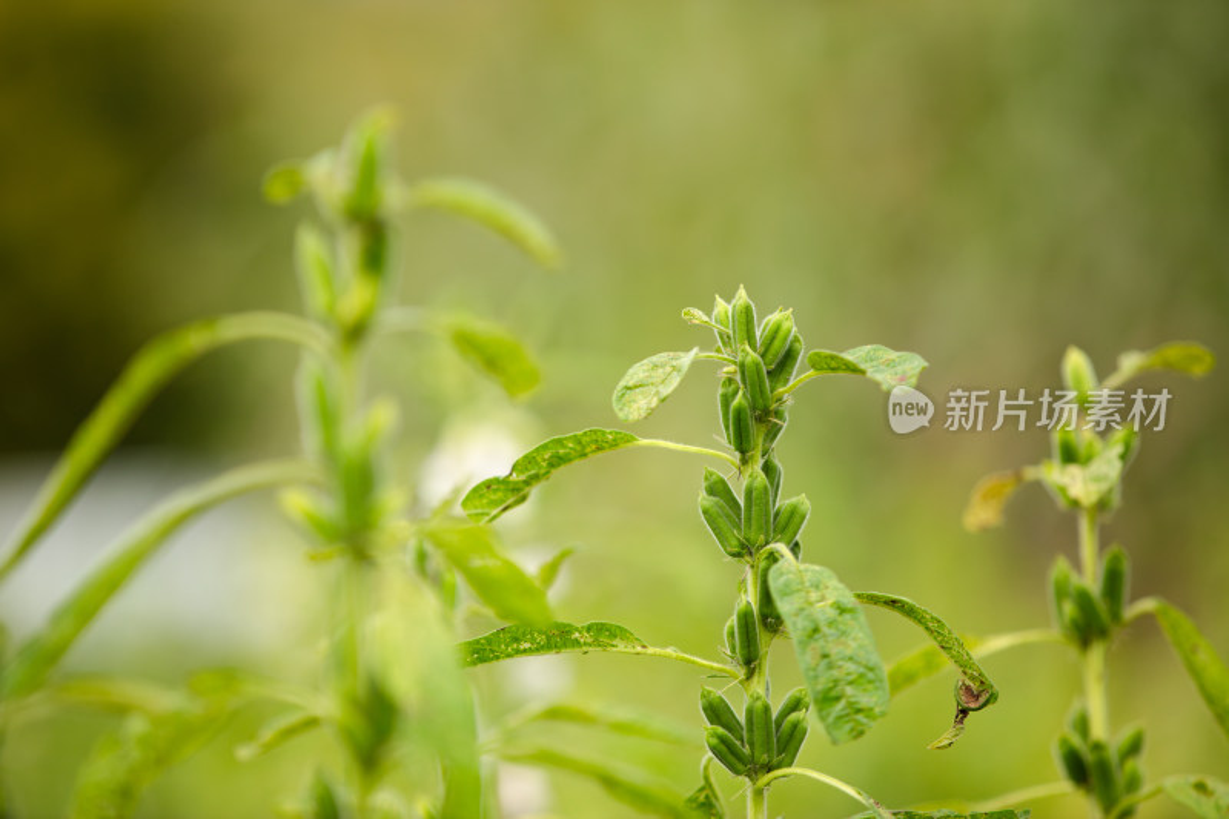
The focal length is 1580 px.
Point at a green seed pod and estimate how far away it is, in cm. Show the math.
Location: (756, 509)
Edge pixels: (756, 469), (756, 546)
Apparent size = 546 - 469 = 77 px
Actual size ~ 2.3 cm
Distance = focal length * actual size / apparent size = 1580 * 2.3 / 77 = 47.2 cm
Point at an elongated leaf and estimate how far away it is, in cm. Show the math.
Location: (549, 641)
Edge pixels: (461, 649), (639, 638)
Apparent size = sqrt((639 - 461)**2 + (649 - 638)**2) = 178 px
Actual size ~ 5.5 cm
Distance = focal length * actual size / apparent size = 1580 * 5.5 / 178 = 48.8 cm
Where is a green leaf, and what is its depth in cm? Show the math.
Location: (610, 781)
Edge pixels: (501, 752), (693, 813)
Apparent size = sqrt((693 - 501)**2 + (813 - 752)**2) = 201 px
Actual size ~ 7.1 cm
Distance = focal length * actual size / apparent size = 1580 * 7.1 / 201 = 55.8 cm
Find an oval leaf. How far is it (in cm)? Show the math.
Location: (538, 470)
Edge pixels: (464, 509), (629, 432)
Apparent size = sqrt((629 - 464)**2 + (509 - 432)**2) = 182 px
Actual size ~ 5.6 cm
Distance = focal length * actual size / apparent size = 1580 * 5.6 / 182 = 48.6 cm
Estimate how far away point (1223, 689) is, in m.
0.521
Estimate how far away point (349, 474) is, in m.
0.600
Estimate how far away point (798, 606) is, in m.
0.423
